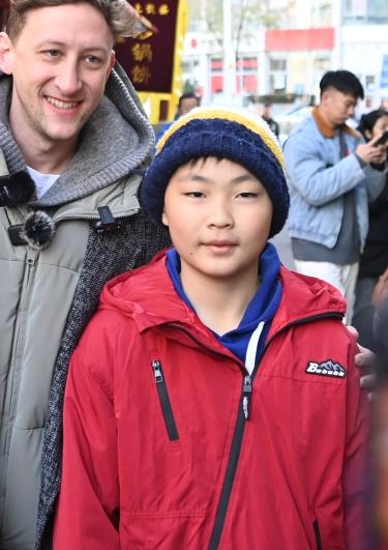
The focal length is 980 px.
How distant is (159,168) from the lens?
5.89 ft

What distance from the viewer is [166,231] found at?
2.16m

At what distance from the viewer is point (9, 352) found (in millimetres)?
1948

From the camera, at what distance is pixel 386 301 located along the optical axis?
67 cm

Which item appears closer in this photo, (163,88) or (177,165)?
(177,165)

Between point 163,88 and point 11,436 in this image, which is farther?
point 163,88

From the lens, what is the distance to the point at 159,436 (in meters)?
1.69

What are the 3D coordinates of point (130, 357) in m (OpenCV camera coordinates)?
(-0.11, 0.14, 1.72)

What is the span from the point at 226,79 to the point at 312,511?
39.2 m

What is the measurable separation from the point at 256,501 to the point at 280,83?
172ft

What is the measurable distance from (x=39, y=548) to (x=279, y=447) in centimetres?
51

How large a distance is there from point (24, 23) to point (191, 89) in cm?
3113

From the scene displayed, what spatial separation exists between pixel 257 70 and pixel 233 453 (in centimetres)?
5226

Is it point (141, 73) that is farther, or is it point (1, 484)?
point (141, 73)

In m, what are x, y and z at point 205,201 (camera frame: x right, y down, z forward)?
(0.02, -0.13, 1.73)

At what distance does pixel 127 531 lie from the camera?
1.70 metres

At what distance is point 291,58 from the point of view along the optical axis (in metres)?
53.3

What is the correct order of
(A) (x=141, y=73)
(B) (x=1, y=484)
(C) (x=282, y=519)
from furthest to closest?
(A) (x=141, y=73) > (B) (x=1, y=484) > (C) (x=282, y=519)

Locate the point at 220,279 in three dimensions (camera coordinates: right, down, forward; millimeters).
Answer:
(48, 7, 1767)

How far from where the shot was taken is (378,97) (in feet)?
141

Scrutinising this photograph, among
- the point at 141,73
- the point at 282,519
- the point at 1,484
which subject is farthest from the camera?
the point at 141,73

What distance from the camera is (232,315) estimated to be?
1.79m

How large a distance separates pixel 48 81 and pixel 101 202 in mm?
272
